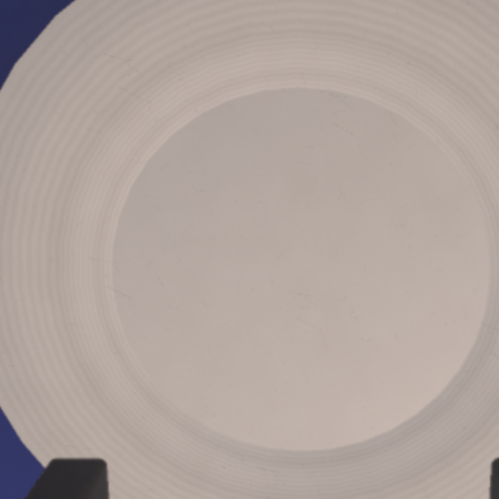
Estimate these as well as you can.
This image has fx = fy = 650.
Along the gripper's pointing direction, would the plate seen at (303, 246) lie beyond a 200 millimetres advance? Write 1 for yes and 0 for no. 0
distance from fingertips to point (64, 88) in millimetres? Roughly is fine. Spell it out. One hundred fifty-eight millimetres.
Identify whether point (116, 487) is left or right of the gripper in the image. Left.
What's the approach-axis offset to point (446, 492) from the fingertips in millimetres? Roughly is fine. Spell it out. One hundred fourteen millimetres.
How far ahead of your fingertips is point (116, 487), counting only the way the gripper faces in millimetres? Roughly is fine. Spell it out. One hundred seventeen millimetres.
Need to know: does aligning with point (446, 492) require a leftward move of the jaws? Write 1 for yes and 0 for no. 0
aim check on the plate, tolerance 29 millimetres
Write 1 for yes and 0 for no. 1
